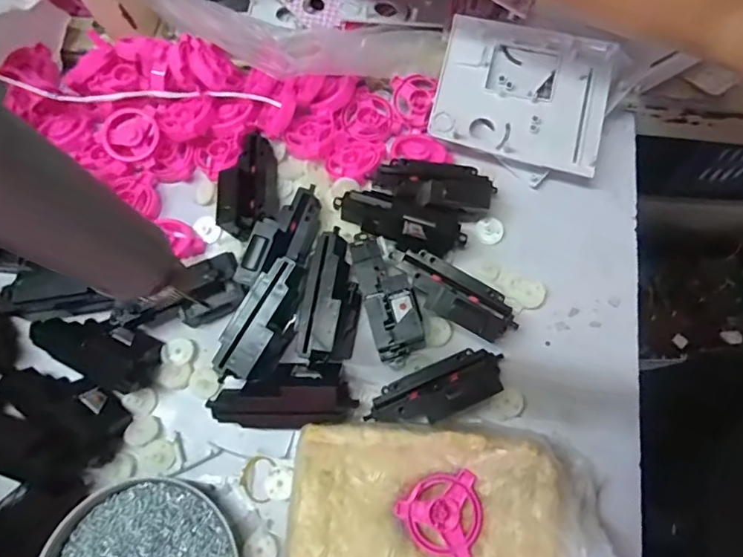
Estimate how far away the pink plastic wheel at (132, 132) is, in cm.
44.4
